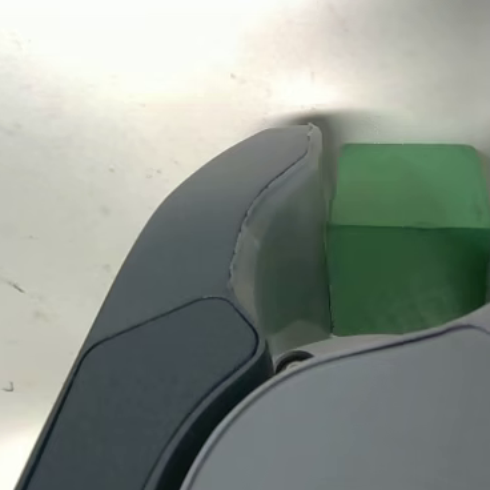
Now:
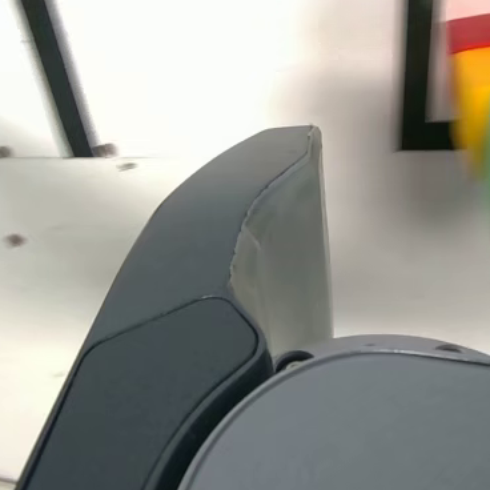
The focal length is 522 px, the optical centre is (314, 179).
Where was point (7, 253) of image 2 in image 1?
out of view
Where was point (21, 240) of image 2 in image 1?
out of view
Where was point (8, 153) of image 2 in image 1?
out of view
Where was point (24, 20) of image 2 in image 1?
out of view
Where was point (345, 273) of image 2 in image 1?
[447, 44]
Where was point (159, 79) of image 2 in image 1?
out of view
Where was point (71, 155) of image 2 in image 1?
out of view
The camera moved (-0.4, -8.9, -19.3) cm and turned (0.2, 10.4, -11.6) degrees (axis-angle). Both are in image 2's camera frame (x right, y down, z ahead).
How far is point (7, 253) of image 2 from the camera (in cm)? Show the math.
In image 1: out of view, so can't triangulate
Estimated depth ~ 34.4 cm
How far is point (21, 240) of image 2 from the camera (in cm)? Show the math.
In image 1: out of view, so can't triangulate
Estimated depth ~ 33.7 cm
